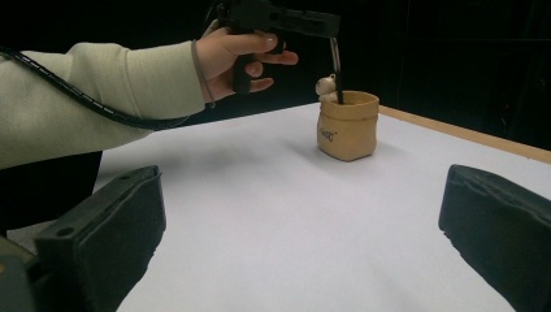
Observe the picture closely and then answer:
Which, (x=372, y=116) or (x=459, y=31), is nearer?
(x=372, y=116)

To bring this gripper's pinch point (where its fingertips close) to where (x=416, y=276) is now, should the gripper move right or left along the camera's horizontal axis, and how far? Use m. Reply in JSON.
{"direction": "right", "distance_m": 0.093}

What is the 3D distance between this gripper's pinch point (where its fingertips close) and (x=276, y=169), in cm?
25.3

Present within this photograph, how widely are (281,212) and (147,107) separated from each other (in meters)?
0.188

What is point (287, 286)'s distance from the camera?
0.200 metres

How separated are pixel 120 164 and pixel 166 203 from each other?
5.75 inches

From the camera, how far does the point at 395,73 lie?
4.674 ft

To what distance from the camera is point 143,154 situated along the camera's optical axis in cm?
42.7

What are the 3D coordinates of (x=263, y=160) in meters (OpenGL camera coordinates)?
(-0.016, -0.007, -0.391)

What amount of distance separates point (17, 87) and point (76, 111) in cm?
5.1

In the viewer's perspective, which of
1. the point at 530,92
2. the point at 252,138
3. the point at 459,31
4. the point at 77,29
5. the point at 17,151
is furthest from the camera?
the point at 459,31

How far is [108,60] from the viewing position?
29.6 cm

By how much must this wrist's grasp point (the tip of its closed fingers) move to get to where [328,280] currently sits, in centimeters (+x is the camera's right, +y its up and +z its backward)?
(2.9, -8.3, -9.0)

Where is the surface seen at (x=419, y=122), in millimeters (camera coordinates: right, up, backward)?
(282, 64, -550)

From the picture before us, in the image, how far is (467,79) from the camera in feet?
4.300

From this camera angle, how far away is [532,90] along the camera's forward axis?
118.9 cm

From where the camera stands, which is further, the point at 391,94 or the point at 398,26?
the point at 391,94

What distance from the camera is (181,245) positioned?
0.244 metres

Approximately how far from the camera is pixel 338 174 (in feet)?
1.125

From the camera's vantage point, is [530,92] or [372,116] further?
[530,92]

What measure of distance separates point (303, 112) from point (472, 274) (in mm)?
435

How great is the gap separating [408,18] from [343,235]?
1.423 m

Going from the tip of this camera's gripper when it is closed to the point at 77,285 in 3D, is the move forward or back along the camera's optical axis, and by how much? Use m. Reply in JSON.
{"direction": "back", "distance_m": 0.059}

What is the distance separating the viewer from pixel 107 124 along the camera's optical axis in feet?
1.023

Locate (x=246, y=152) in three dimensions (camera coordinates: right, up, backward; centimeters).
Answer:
(-4.2, 0.4, -41.8)

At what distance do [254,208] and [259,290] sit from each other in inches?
3.92

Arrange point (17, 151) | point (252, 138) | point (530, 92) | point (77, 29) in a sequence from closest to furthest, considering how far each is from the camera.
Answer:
point (17, 151), point (252, 138), point (77, 29), point (530, 92)
